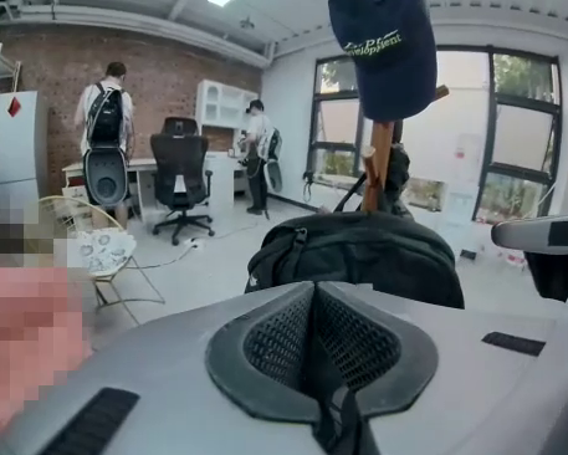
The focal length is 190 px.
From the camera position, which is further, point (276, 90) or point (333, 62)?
point (276, 90)

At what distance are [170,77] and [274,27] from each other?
1734mm

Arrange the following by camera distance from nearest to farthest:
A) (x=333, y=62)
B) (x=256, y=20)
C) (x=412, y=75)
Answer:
(x=412, y=75) < (x=256, y=20) < (x=333, y=62)

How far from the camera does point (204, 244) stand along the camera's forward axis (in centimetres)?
186.0

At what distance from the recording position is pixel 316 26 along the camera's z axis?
1.766 meters

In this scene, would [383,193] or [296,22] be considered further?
[296,22]

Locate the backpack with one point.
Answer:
[356,252]

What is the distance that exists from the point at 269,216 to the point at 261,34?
2983 mm

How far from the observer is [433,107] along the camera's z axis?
155.8 centimetres

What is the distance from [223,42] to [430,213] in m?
3.705

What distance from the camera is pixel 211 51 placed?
7.075ft

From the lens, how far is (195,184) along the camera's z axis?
1763 millimetres

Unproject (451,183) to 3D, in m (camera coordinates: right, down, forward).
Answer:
(1.633, -0.370, 1.379)

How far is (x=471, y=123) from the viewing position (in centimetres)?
131.0

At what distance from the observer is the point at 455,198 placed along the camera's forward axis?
138.6 cm

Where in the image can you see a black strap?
(337, 420)

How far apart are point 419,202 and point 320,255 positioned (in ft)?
8.205

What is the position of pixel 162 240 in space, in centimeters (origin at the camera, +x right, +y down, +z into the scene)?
(-124.7, 16.8, 182.6)

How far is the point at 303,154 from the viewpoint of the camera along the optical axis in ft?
9.576
